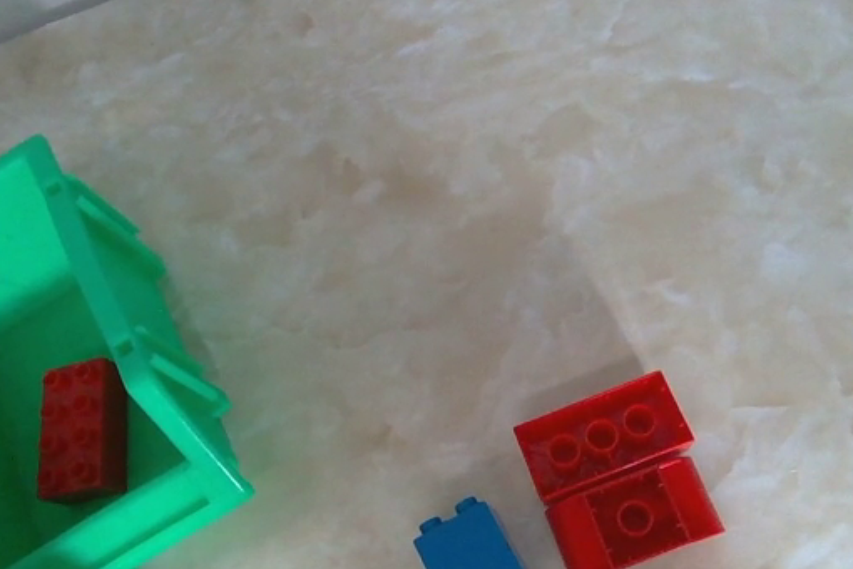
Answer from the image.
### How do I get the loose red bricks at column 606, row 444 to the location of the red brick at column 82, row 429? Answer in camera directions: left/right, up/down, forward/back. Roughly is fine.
Left: 9 in; up: 0 in; forward: 2 in

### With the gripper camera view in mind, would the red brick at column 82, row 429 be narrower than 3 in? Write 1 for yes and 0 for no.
1

